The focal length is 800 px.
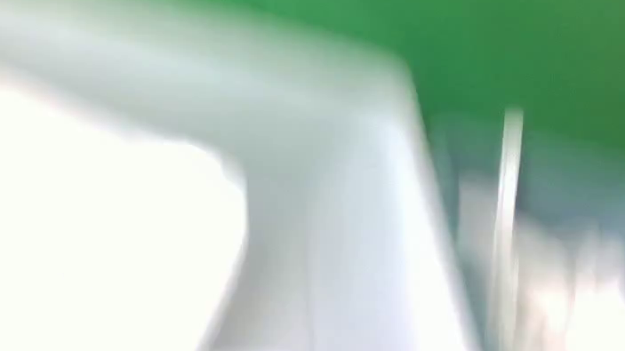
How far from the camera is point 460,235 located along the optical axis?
62.6cm

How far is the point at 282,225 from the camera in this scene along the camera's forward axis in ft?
2.044

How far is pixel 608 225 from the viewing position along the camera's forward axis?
729 millimetres

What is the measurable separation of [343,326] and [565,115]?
11.66 inches

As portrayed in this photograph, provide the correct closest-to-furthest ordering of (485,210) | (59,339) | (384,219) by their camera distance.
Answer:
(59,339), (384,219), (485,210)

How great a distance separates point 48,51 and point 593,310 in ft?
1.428

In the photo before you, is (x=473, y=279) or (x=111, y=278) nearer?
(x=111, y=278)

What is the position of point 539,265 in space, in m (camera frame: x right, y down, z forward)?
(0.168, 0.068, 0.615)

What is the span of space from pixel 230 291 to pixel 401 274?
142 mm

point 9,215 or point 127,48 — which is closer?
point 9,215

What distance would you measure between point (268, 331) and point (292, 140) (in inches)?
6.55

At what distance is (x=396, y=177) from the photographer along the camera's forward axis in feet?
1.690

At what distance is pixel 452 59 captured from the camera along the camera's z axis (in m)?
0.646

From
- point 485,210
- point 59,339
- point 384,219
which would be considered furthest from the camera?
point 485,210

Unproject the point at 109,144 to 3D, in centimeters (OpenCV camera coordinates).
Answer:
(-14.0, -2.2, 54.8)

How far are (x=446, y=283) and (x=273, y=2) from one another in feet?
0.878

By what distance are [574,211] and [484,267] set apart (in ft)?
0.577

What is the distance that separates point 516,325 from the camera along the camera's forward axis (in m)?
0.567

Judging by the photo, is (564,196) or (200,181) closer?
(200,181)

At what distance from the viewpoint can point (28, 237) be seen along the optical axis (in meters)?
0.476

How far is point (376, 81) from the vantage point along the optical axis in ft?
1.942

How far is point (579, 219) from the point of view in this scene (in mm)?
748

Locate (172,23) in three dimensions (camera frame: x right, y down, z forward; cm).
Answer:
(-10.0, -10.9, 57.6)
